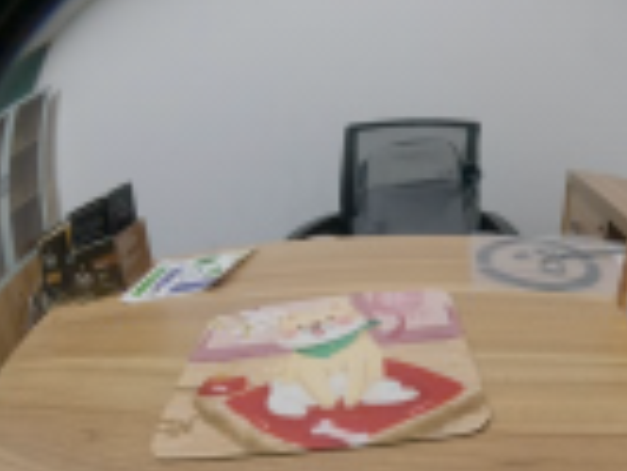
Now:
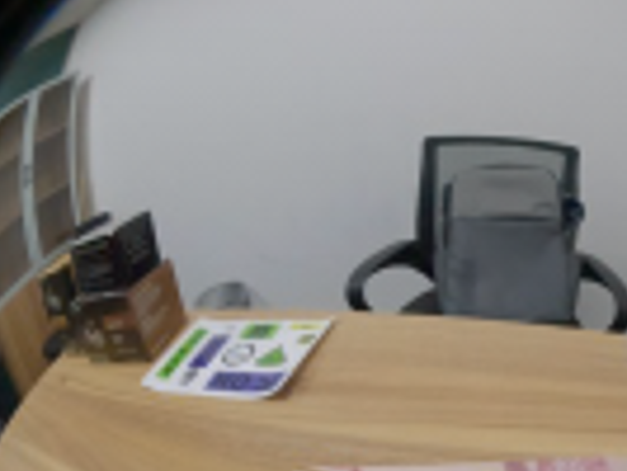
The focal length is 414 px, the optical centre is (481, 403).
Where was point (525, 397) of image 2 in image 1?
[378, 268]
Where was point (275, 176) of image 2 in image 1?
[222, 172]
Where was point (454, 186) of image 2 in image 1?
[369, 162]
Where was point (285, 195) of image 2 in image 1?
[230, 188]
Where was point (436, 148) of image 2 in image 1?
[356, 133]
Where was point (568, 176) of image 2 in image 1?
[469, 147]
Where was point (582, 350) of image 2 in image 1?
[431, 244]
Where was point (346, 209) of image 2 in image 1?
[284, 196]
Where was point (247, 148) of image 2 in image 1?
[197, 149]
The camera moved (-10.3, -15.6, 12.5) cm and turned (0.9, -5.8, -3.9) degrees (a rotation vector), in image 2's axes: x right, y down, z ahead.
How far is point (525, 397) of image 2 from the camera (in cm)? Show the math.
In image 1: (378, 268)
Lens distortion: too large to triangulate
Depth by eye ≈ 35.4 cm
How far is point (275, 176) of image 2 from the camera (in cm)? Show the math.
In image 1: (222, 172)
Lens distortion: too large to triangulate
Depth by eye ≈ 130.2 cm
